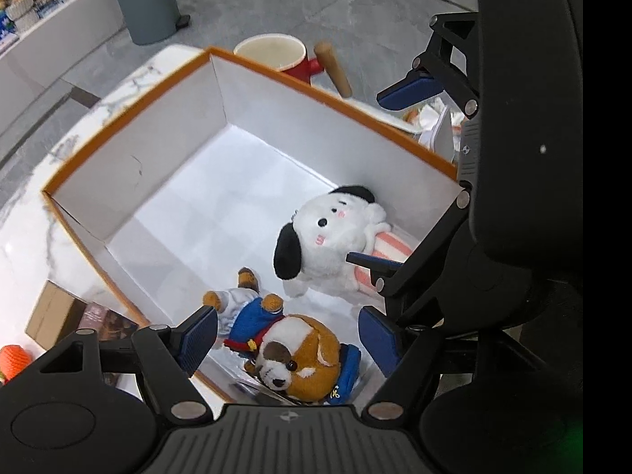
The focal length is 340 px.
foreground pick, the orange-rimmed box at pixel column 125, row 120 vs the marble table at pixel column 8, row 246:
orange-rimmed box
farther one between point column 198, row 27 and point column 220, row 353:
point column 198, row 27
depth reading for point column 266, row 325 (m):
0.240
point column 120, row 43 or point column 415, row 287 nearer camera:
point column 415, row 287
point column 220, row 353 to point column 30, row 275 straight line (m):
0.259
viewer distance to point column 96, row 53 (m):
1.223
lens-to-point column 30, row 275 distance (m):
0.315
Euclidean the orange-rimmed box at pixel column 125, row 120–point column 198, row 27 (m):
1.295
